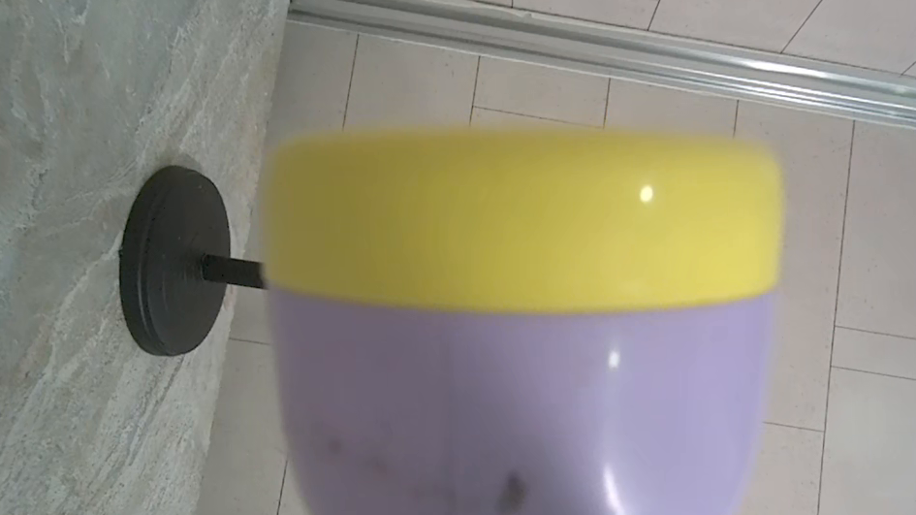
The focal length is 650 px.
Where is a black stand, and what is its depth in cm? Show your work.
Position in the image: (170, 261)
Edges: (137, 193), (211, 329)
Apparent size = √((211 − 137)² + (329 − 193)²) = 155 px
Real size ≈ 10.1 cm
Depth = focal length × real size ÷ apparent size = 650 × 10.1 ÷ 155 = 42.4 cm
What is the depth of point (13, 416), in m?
0.30
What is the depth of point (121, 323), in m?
0.38
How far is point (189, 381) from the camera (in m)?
0.47
